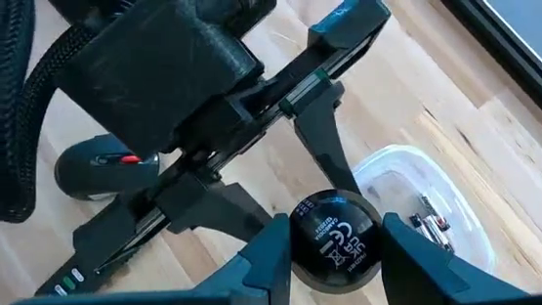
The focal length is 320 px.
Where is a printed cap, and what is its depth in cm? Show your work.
Location: (337, 264)
Edges: (336, 189), (336, 293)
Apparent size = 293 - 189 = 104 px
Physical size ~ 3.3 cm
Depth = focal length * physical size / apparent size = 320 * 3.3 / 104 = 10.2 cm
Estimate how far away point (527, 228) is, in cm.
29.1
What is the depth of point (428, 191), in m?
0.296
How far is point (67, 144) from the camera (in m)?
0.313
